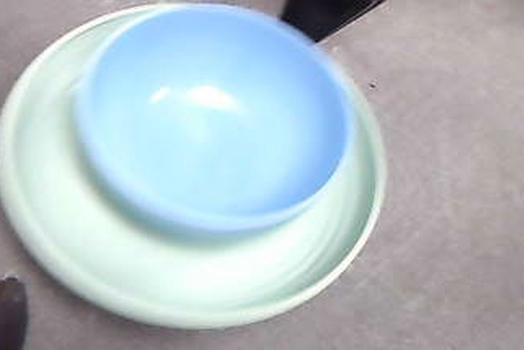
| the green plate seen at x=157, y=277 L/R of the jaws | Left. |
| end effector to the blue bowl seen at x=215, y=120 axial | 322 millimetres. |
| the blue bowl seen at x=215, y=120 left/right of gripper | Left. |
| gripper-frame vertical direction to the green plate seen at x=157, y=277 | Down. |
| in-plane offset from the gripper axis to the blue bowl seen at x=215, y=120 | Left 55 millimetres, then down 91 millimetres. |
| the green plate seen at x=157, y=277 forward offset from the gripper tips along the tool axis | 225 millimetres. |
